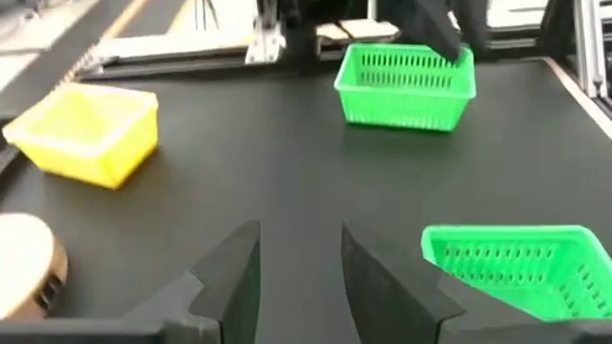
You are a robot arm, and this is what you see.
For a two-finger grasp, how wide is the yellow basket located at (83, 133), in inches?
6.8 in.
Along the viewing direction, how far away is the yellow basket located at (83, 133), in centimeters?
54.7 cm.
